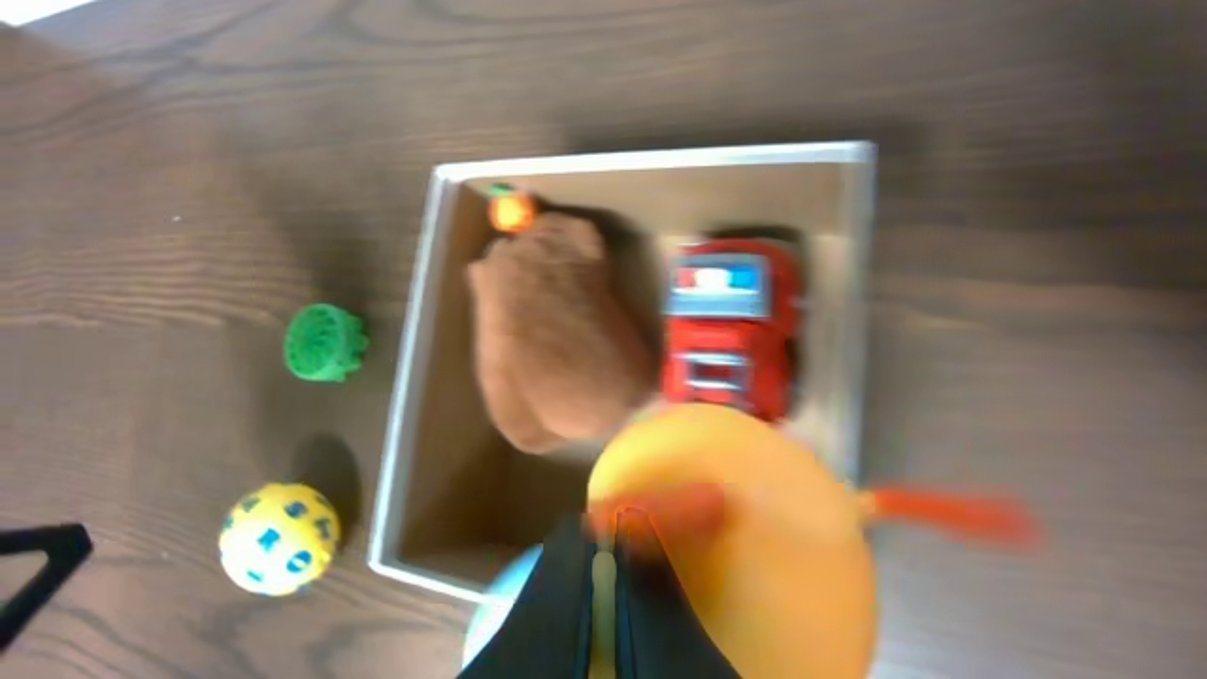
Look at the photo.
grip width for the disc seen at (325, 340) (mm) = 58
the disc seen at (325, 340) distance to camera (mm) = 401
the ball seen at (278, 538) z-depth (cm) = 35.2
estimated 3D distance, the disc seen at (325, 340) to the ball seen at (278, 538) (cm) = 12.5
